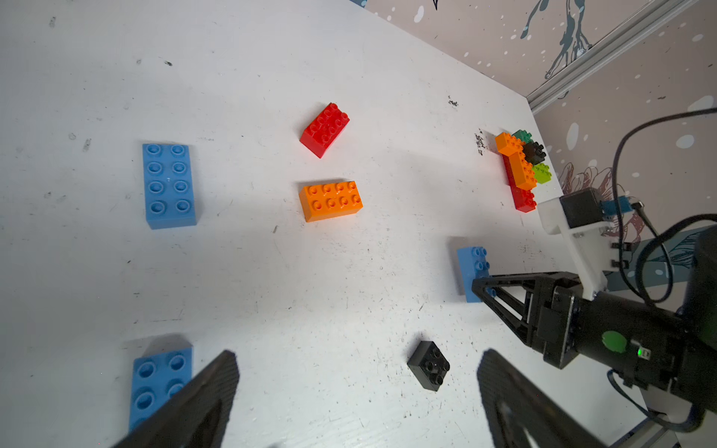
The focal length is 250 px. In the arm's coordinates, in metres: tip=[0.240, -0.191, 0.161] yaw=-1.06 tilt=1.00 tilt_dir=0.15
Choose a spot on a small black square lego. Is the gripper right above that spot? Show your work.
Small black square lego: at (429, 366)
Where the gripper would land: (271, 352)
Error right in the picture ≈ 0.154 m
Error up in the picture ≈ -0.014 m
Picture right, in the arm's axes = (cos(yaw), sin(yaw)) = (cos(-1.06), sin(-1.06)) = (0.489, -0.872)
Picture up, in the arm's axes = (-sin(yaw), cos(yaw)) = (0.872, 0.489)
Move = error right × picture right + error up × picture up = 0.154 × (0.489, -0.872) + (-0.014) × (0.872, 0.489) = (0.063, -0.141) m
Target = tip + move = (0.240, -0.191) + (0.063, -0.141) = (0.303, -0.332) m
Distance to move = √(0.063² + (-0.141)²) = 0.154 m
Lined up (within 0.02 m)? 0.154 ≥ 0.02, so no
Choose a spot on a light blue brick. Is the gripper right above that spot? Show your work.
Light blue brick: at (474, 263)
Where the gripper would land: (271, 352)
Error right in the picture ≈ 0.225 m
Error up in the picture ≈ 0.091 m
Picture right, in the arm's axes = (cos(yaw), sin(yaw)) = (cos(-1.06), sin(-1.06)) = (0.489, -0.872)
Picture up, in the arm's axes = (-sin(yaw), cos(yaw)) = (0.872, 0.489)
Move = error right × picture right + error up × picture up = 0.225 × (0.489, -0.872) + 0.091 × (0.872, 0.489) = (0.189, -0.152) m
Target = tip + move = (0.240, -0.191) + (0.189, -0.152) = (0.429, -0.343) m
Distance to move = √(0.189² + (-0.152)²) = 0.243 m
Lined up (within 0.02 m)? 0.243 ≥ 0.02, so no
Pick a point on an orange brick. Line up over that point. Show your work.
Orange brick: at (332, 199)
Where the gripper would land: (271, 352)
Error right in the picture ≈ 0.039 m
Error up in the picture ≈ 0.134 m
Picture right, in the arm's axes = (cos(yaw), sin(yaw)) = (cos(-1.06), sin(-1.06)) = (0.489, -0.872)
Picture up, in the arm's axes = (-sin(yaw), cos(yaw)) = (0.872, 0.489)
Move = error right × picture right + error up × picture up = 0.039 × (0.489, -0.872) + 0.134 × (0.872, 0.489) = (0.136, 0.032) m
Target = tip + move = (0.240, -0.191) + (0.136, 0.032) = (0.376, -0.159) m
Distance to move = √(0.136² + 0.032²) = 0.140 m
Lined up to begin with (within 0.02 m)? 0.140 ≥ 0.02, so no
